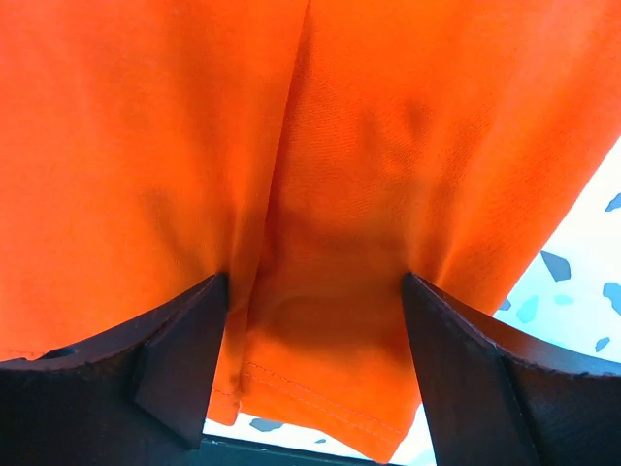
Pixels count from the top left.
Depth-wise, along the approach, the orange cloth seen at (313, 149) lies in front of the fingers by 1.8 cm.
